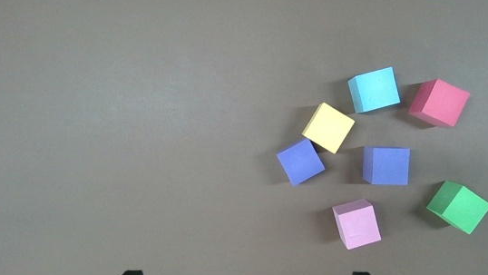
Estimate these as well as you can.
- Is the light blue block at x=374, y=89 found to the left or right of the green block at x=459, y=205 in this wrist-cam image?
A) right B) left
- B
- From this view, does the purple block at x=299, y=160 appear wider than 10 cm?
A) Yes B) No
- B
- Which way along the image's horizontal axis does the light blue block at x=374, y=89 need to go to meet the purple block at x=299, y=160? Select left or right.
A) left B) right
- A
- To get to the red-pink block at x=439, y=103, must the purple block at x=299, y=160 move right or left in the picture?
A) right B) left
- A
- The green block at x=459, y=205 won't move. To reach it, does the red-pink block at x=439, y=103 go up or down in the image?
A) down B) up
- A
